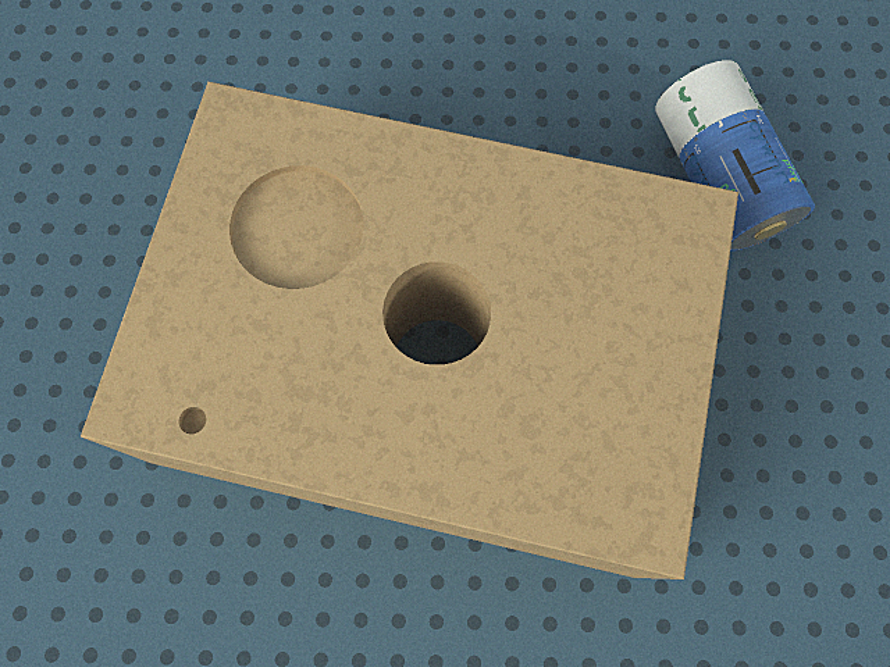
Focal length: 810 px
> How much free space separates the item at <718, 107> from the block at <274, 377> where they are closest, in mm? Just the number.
10
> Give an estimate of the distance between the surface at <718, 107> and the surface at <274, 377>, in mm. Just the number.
180
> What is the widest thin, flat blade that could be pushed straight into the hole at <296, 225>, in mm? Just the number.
40
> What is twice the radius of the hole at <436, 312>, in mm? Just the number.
32
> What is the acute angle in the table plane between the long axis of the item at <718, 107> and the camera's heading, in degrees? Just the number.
22
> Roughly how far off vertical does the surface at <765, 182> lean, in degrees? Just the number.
81
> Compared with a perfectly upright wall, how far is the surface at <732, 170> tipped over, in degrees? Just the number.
53
